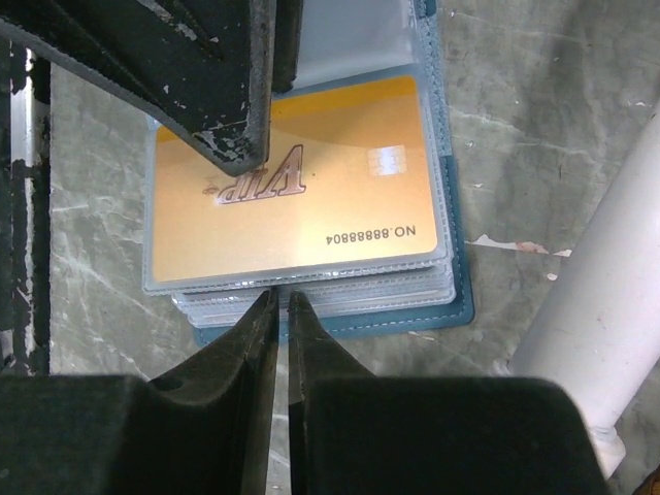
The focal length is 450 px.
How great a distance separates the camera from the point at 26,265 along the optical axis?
0.599ft

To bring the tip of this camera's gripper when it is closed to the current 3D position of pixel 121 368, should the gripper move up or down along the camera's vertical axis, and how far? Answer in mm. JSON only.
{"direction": "down", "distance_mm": 34}

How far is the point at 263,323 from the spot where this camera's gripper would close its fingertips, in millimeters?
38

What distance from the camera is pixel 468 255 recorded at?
157 millimetres

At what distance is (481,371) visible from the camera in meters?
0.16

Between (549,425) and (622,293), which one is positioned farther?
(622,293)

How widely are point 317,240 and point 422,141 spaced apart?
4.1 cm

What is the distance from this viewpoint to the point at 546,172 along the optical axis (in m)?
0.15

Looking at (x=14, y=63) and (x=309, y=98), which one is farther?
(x=14, y=63)

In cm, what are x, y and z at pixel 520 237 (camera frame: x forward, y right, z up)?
(15.4, 6.3, 0.3)

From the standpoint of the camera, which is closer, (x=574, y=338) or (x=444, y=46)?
(x=574, y=338)

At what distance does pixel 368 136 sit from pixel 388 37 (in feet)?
0.12

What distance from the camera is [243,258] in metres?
0.13

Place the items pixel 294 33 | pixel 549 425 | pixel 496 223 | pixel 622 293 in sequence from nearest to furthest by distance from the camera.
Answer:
pixel 549 425
pixel 622 293
pixel 294 33
pixel 496 223

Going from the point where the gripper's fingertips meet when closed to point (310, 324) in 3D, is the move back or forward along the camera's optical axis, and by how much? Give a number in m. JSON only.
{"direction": "back", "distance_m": 0.040}

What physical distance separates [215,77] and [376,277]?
0.07 m

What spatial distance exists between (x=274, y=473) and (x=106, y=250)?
116 mm

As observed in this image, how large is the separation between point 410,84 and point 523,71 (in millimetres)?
40

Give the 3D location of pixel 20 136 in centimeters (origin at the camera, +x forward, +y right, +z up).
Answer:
(17.3, -12.7, 4.5)

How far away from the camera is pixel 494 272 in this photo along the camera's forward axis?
6.18 inches

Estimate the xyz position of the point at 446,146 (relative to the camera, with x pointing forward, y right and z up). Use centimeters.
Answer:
(15.2, 3.8, 3.3)

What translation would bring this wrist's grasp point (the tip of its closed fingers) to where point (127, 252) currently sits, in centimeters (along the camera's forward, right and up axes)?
(2.7, -6.6, 1.6)

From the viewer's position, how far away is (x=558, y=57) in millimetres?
143

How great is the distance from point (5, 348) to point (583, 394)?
0.727ft

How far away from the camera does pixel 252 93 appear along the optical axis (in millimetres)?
102

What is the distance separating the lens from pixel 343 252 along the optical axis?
12.6 centimetres

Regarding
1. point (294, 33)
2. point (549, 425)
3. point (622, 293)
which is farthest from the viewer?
point (294, 33)
